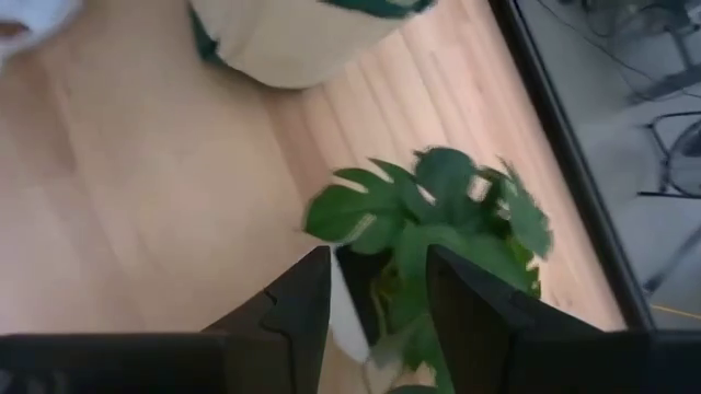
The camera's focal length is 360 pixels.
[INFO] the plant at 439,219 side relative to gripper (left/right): Right.
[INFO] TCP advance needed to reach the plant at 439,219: 3.2 centimeters.
